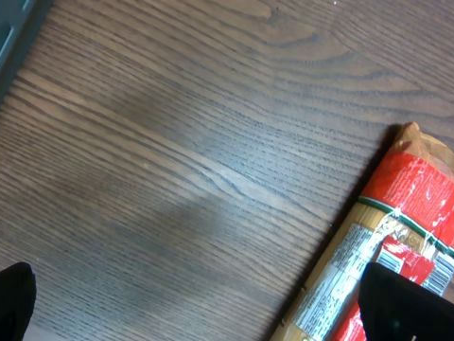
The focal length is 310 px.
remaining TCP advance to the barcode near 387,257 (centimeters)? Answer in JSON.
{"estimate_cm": 8.5}
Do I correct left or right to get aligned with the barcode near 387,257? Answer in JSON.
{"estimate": "right"}
